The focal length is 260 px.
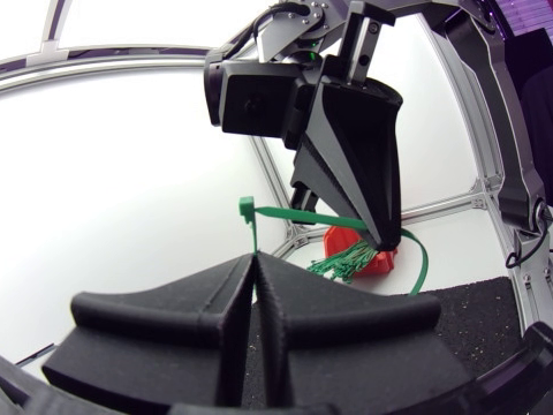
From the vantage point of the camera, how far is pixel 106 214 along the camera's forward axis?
1.715 feet

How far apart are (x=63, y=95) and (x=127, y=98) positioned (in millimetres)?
193

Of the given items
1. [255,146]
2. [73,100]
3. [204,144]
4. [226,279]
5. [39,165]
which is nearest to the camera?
[226,279]

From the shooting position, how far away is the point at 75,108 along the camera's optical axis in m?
0.48

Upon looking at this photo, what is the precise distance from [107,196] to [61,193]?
0.12 meters

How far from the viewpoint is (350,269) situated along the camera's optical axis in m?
0.47

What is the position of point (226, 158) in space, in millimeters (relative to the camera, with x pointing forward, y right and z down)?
(857, -168, -164)

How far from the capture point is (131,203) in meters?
0.58

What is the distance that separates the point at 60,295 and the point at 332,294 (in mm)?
607

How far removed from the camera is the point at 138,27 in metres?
0.49

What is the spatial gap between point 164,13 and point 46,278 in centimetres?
70.5

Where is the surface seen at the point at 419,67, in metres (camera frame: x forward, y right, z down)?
(0.581, 0.417, -0.382)

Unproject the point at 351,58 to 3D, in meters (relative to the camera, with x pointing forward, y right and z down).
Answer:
(0.126, 0.045, -0.083)

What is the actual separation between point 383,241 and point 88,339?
9.7cm

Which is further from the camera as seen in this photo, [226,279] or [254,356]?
[254,356]

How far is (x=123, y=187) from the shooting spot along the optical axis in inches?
22.41

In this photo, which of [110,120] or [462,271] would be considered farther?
[110,120]

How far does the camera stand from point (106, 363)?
2.8cm

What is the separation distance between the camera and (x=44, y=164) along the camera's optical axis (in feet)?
1.35

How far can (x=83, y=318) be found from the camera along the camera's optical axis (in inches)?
1.35

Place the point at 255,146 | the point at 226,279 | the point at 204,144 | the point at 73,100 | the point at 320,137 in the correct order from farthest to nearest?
1. the point at 255,146
2. the point at 204,144
3. the point at 73,100
4. the point at 320,137
5. the point at 226,279

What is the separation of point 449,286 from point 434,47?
586mm
